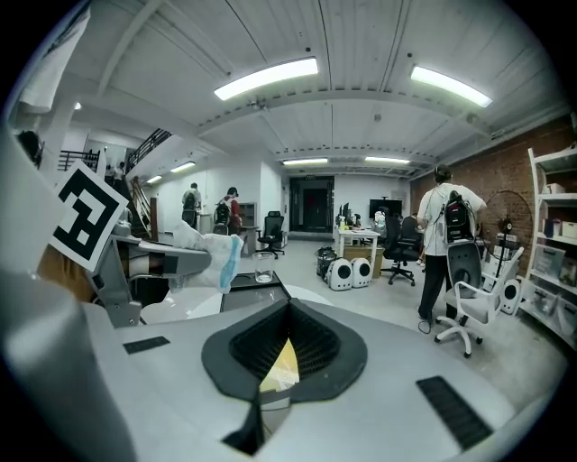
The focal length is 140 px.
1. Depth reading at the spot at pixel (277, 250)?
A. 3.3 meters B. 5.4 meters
A
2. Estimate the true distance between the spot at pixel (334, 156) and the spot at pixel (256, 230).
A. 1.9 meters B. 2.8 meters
B
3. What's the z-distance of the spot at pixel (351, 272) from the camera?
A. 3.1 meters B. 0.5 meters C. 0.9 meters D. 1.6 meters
D
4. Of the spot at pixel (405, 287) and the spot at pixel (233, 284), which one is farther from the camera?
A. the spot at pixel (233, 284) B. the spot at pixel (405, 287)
B
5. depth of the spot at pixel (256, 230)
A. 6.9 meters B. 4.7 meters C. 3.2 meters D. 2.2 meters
C
